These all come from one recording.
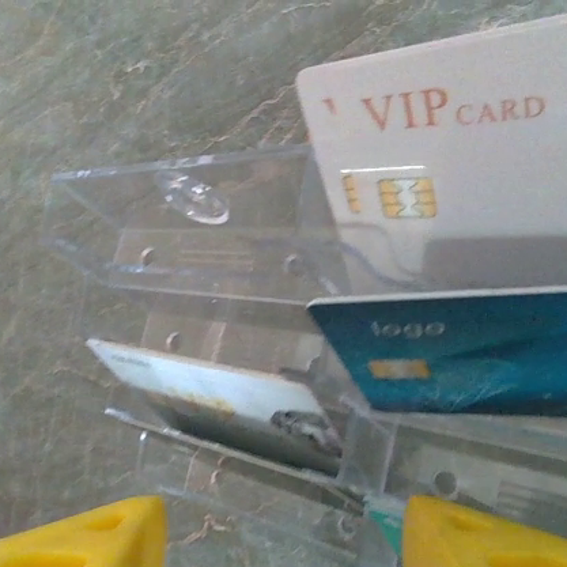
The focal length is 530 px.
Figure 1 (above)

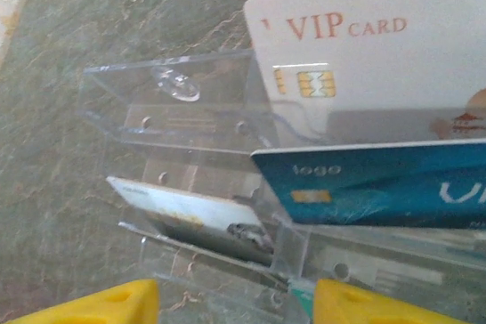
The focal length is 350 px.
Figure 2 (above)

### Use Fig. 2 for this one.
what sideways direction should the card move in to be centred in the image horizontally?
Left.

